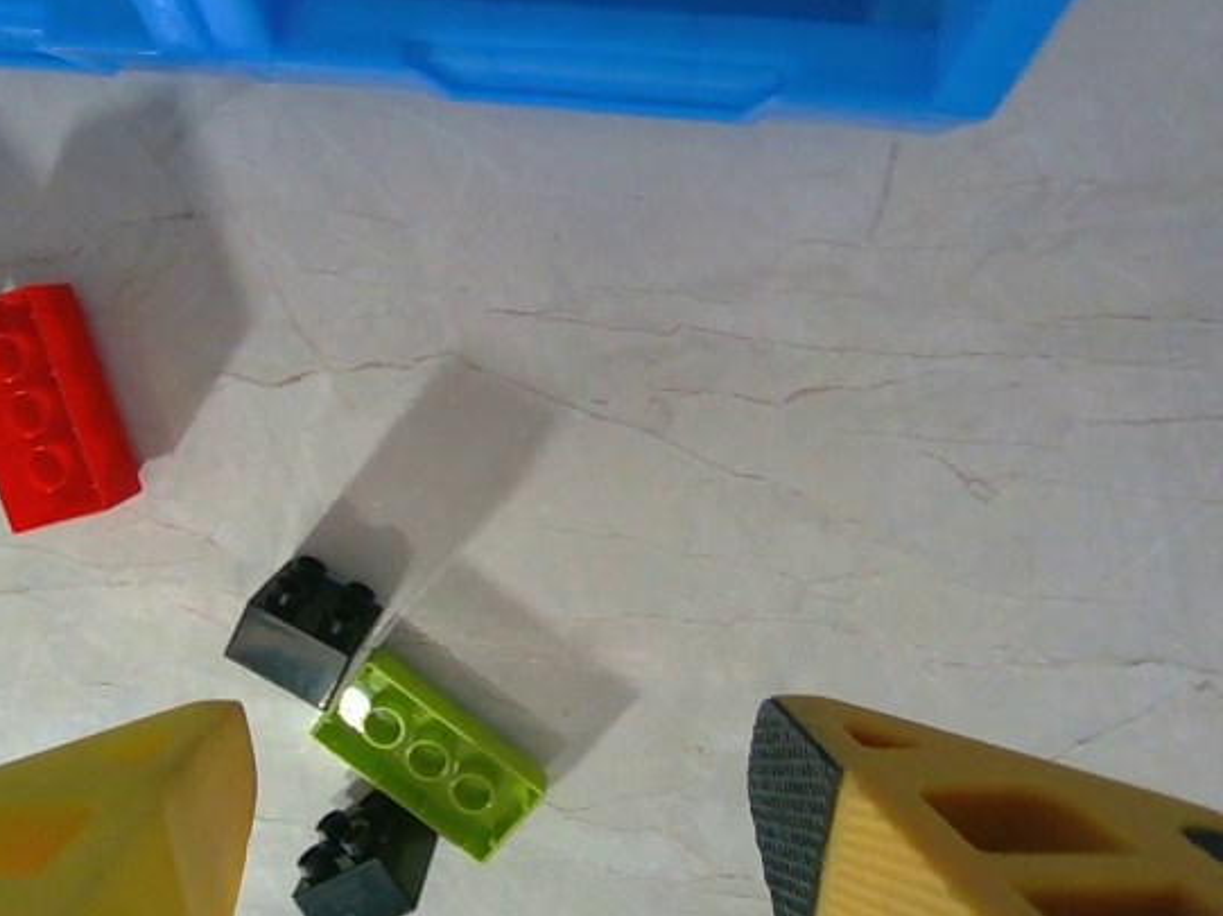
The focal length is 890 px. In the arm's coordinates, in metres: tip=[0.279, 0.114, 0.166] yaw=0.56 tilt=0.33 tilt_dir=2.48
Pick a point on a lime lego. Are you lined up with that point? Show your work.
Lime lego: pixel (428, 754)
Where the gripper would land: (565, 458)
Gap right in the picture ≈ -0.040 m
Gap up in the picture ≈ -0.088 m
Picture right, in the arm's axes = (cos(yaw), sin(yaw)) = (cos(0.56), sin(0.56)) = (0.847, 0.531)
Picture up, in the arm's axes = (-sin(yaw), cos(yaw)) = (-0.531, 0.847)
Move = gap right · picture right + gap up · picture up = -0.040 · (0.847, 0.531) + (-0.088) · (-0.531, 0.847) = (0.013, -0.096) m
Goal = tip + move = (0.279, 0.114) + (0.013, -0.096) = (0.292, 0.018) m
Length of the move = √(0.013² + (-0.096)²) = 0.097 m
Lined up (within 0.02 m)? 0.097 ≥ 0.02, so no
